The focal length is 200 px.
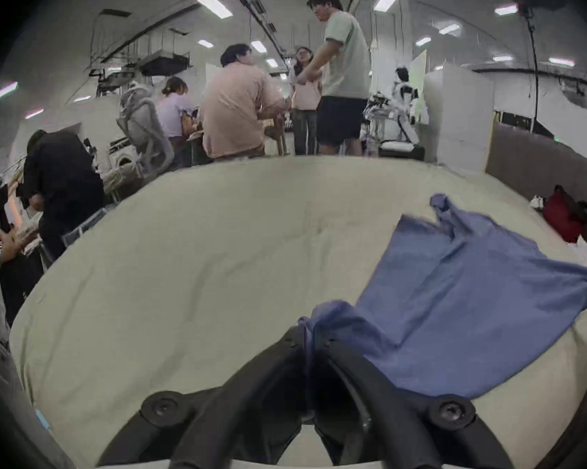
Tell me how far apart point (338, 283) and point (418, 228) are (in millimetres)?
209

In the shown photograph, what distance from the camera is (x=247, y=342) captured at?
18.8 cm

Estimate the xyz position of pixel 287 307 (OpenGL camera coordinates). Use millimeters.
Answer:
(-8, -86, -225)

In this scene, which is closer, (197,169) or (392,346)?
(392,346)

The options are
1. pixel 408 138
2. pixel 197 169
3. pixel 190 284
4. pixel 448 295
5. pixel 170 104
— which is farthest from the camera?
pixel 408 138

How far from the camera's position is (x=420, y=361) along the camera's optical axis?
0.451 ft

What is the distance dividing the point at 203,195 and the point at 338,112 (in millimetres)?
1123

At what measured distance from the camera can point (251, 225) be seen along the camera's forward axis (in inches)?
15.58

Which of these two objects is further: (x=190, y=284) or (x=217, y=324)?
(x=190, y=284)

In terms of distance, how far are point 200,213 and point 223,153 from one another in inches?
35.70

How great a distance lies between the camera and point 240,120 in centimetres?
111.3

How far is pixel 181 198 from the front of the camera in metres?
0.59

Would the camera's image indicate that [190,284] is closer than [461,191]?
Yes

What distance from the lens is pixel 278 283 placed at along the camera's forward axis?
10.21 inches

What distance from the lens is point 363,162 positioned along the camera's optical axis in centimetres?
82.0

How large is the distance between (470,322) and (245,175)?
0.75 m

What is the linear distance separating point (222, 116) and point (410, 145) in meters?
2.58

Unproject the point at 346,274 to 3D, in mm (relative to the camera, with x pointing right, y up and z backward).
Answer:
(72, -55, -264)

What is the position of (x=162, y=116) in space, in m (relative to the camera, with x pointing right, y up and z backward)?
(-1.060, 0.946, -1.212)

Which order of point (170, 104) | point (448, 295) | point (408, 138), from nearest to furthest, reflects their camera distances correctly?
point (448, 295)
point (170, 104)
point (408, 138)

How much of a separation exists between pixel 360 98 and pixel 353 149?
1.287 feet

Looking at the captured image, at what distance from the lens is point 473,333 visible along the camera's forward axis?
0.14 m

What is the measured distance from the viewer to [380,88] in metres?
3.99
